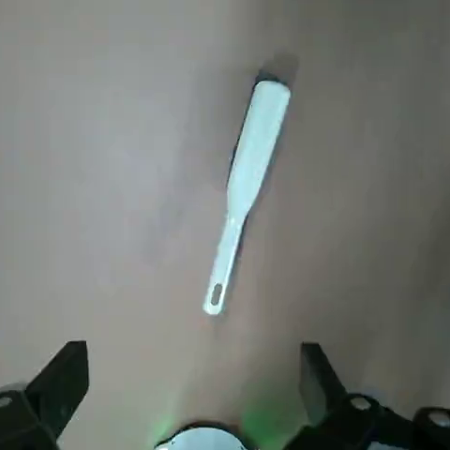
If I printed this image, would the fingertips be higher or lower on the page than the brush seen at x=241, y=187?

lower

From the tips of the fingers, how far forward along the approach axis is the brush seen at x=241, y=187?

11.1 inches

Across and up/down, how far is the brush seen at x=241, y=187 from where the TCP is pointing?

1.3 inches to the right and 2.6 inches up

